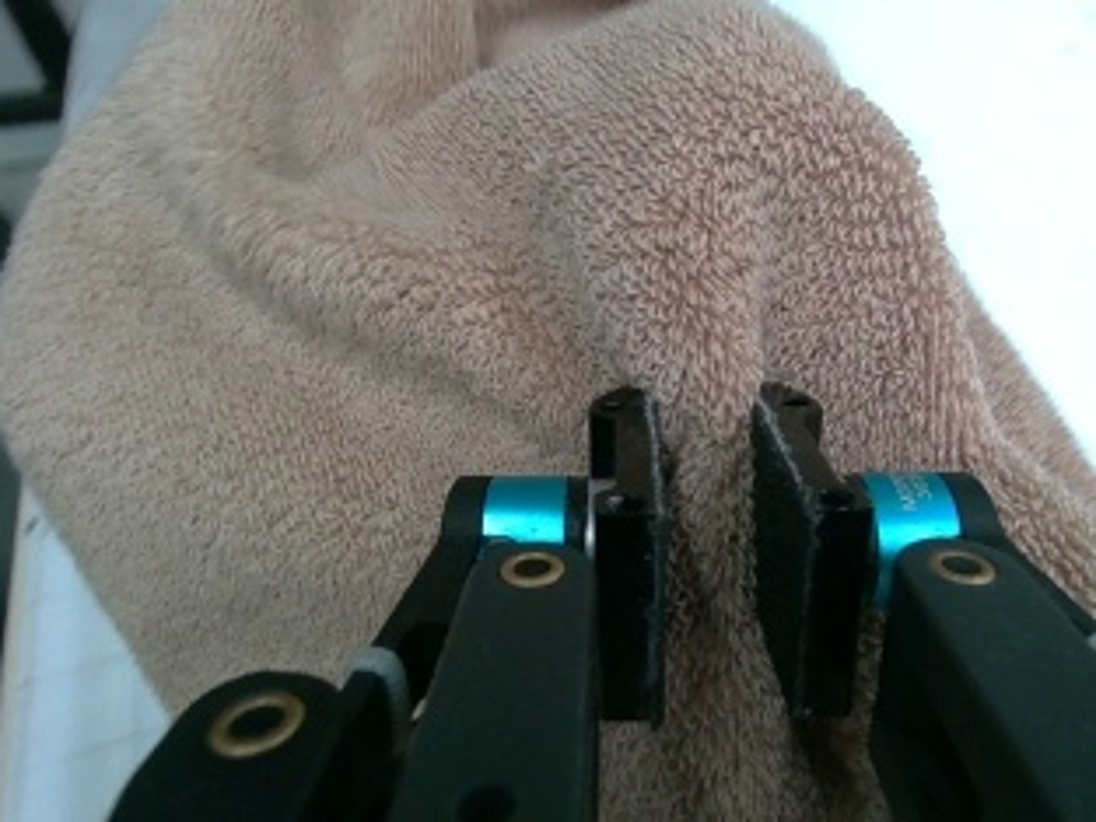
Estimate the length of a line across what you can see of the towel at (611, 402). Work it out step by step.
Physical size ≈ 15.8 cm
Opposite edges: (168, 698), (925, 193)
Size in the image = √((925 − 168)² + (698 − 193)²) = 910 px
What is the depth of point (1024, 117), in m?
0.312
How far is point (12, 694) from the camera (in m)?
0.171
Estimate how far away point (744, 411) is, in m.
0.108
